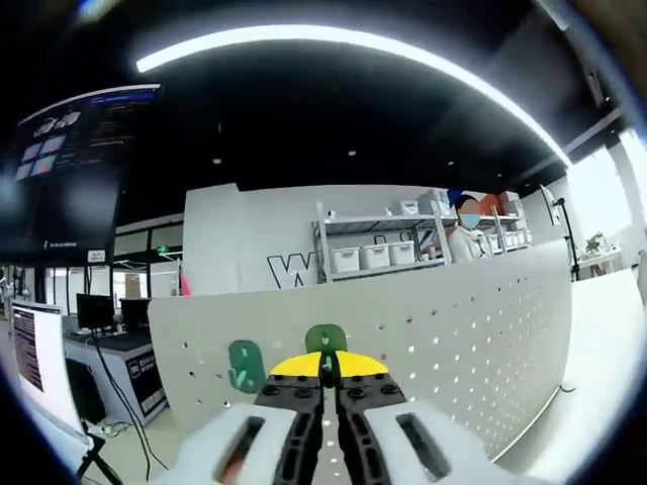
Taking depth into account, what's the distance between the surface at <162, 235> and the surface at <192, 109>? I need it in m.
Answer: 2.29
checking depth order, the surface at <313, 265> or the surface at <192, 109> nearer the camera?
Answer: surface at <192, 109>
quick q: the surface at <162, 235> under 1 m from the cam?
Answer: Nope
